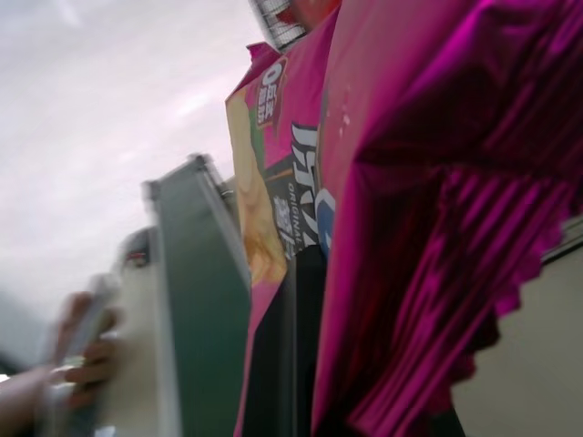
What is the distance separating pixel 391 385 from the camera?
63 millimetres

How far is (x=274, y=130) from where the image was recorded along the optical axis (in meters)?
0.120

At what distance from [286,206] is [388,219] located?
0.181 ft

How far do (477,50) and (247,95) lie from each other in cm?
9.9

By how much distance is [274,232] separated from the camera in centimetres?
12.3

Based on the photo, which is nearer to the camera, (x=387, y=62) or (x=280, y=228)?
(x=387, y=62)

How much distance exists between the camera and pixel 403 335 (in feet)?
0.195

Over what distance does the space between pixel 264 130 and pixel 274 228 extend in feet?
0.116

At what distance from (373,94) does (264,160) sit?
6.5 cm

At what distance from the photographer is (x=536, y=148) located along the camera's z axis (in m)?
0.050

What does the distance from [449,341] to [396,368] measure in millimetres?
12

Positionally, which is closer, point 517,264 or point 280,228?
point 517,264

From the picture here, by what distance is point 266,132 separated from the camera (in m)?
0.127

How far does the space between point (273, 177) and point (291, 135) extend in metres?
0.016

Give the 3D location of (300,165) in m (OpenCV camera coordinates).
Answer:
(0.003, -0.016, 0.103)

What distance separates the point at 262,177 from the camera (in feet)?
0.418

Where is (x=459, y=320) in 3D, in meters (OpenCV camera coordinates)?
(0.025, 0.015, 0.053)

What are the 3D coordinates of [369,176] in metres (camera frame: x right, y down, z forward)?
(0.013, -0.007, 0.059)

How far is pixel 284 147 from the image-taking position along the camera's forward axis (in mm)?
113

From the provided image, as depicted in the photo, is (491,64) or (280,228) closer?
(491,64)

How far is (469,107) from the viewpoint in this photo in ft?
0.184
